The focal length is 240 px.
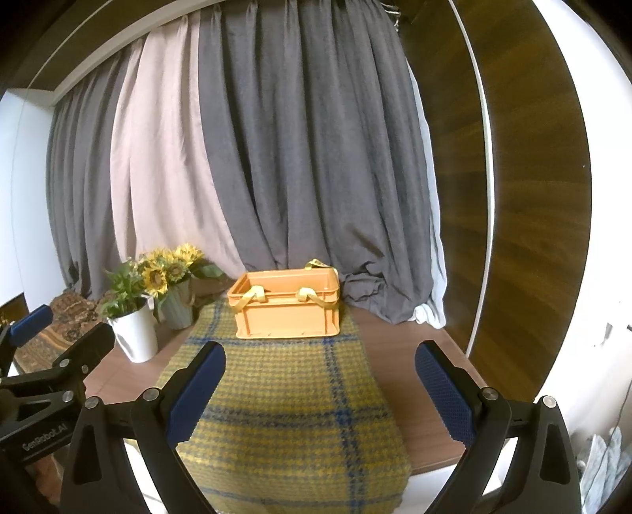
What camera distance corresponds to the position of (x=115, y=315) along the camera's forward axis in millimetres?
463

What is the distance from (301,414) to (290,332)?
274mm

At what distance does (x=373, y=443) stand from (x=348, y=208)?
1.944ft

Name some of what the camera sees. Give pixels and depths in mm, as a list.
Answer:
- blanket [292,415]: 394 mm
- crate [286,316]: 632 mm

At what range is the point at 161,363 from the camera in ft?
1.726

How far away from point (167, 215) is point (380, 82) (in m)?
0.810

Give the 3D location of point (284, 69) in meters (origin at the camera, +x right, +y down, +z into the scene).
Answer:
(-0.111, -0.636, 0.565)

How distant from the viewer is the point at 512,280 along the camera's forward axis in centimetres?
34.9

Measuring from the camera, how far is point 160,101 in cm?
57.6

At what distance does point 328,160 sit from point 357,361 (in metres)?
0.571

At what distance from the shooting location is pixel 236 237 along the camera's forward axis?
0.811 meters

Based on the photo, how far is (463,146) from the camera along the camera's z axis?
1.475 ft

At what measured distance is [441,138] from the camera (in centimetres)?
53.0

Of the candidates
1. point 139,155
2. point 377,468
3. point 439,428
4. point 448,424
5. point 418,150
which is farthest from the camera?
point 139,155

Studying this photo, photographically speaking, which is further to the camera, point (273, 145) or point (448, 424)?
point (273, 145)

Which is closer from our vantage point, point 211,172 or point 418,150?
point 418,150

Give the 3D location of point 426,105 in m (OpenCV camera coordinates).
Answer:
(0.321, -0.502, 0.556)

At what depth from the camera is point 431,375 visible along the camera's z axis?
0.087 m
